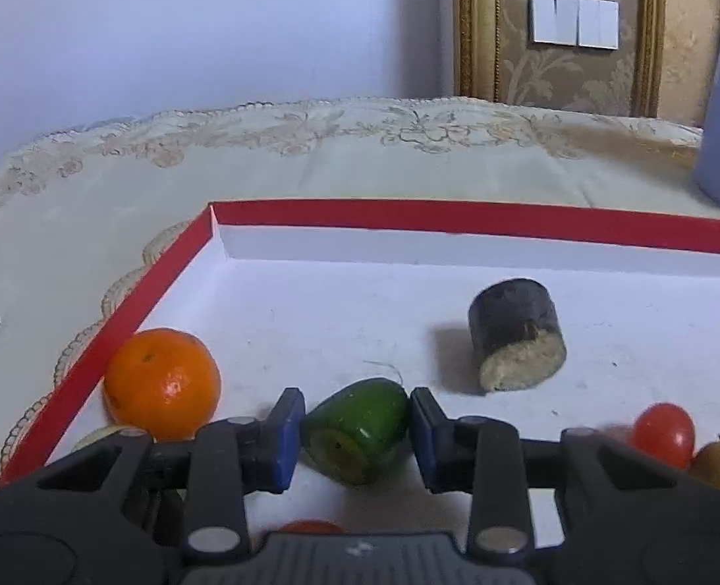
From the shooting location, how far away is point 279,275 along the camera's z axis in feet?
0.81

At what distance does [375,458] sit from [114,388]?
90 mm

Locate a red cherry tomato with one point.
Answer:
[663,433]

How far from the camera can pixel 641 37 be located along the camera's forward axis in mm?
685

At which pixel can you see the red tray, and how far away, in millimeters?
(477, 217), 233 millimeters

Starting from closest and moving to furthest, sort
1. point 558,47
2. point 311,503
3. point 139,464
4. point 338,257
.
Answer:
point 139,464
point 311,503
point 338,257
point 558,47

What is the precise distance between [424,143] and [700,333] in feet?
0.91

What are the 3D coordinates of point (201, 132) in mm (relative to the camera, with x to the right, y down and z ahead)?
(-167, -168, 478)

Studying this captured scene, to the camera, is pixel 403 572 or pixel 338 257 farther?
pixel 338 257

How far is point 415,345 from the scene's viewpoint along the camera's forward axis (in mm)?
200

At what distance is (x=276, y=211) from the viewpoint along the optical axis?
0.816ft

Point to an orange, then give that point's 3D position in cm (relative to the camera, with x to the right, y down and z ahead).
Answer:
[161,381], at (-6.5, 2.9, 15.1)

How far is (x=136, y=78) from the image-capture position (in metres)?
0.76

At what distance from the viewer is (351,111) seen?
0.50 m

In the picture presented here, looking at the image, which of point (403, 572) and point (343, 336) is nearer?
point (403, 572)

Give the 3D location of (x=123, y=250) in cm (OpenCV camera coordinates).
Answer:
(-15.1, -2.6, 28.8)

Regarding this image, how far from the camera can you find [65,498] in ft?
0.21

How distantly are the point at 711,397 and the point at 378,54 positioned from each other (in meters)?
0.77

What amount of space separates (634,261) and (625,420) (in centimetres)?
10.1

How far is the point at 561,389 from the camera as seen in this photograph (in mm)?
175

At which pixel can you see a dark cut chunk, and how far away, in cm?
[516,331], 15.8 cm
